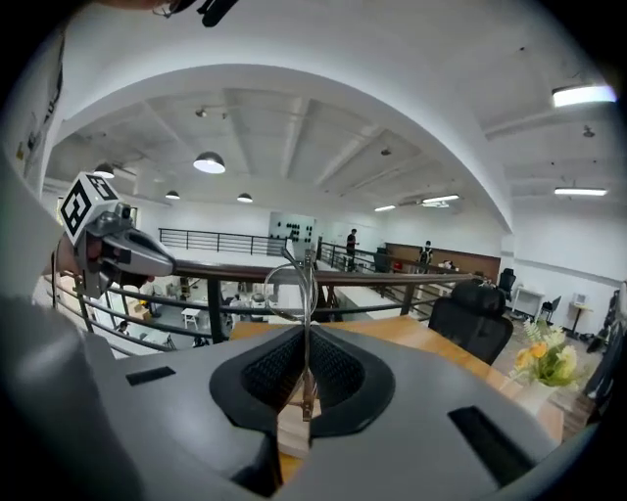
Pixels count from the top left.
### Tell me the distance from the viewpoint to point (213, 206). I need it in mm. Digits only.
5415

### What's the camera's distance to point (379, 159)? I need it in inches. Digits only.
133.6

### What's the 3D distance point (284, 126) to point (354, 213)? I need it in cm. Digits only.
523.0

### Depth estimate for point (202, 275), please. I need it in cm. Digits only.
61.0

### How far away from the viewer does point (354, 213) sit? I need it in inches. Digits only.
278.4

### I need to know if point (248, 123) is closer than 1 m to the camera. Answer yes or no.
No

